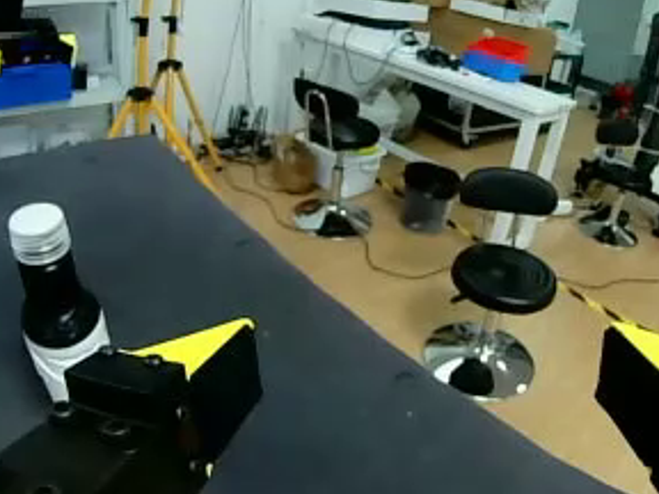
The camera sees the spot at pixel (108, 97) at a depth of 185.2cm.
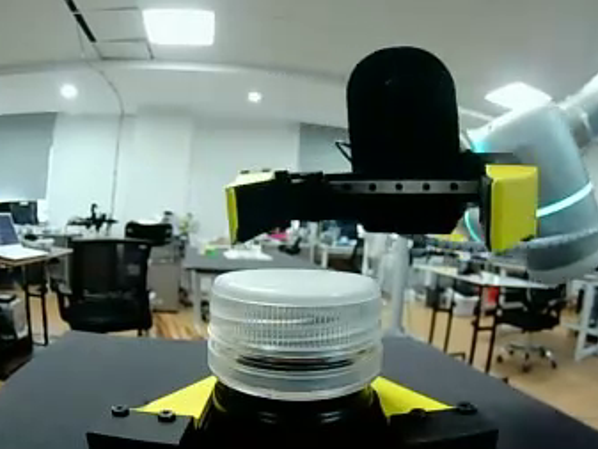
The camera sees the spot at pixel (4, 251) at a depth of 153.4cm.
